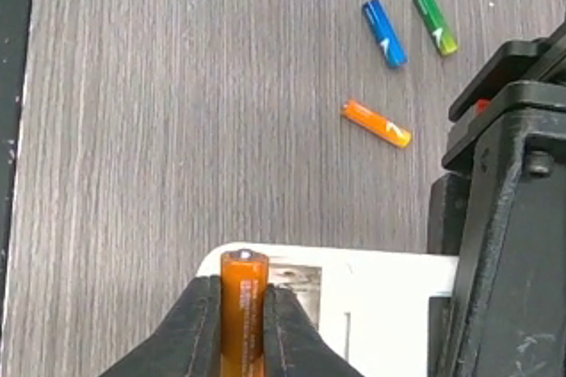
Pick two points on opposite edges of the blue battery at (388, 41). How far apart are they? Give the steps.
Physical span ≈ 4.2 cm
Edge pixels: (369, 0), (399, 65)
Apparent span = sqrt((399 - 369)^2 + (65 - 0)^2) = 72 px
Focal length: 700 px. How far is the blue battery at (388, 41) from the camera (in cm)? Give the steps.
Depth = focal length * physical span / apparent span = 700 * 4.2 / 72 = 40.8 cm
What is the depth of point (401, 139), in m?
0.40
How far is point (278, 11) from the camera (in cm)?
40.4
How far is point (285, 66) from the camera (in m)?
0.40
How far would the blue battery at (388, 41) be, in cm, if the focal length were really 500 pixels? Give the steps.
Depth = focal length * physical span / apparent span = 500 * 4.2 / 72 = 29.2 cm
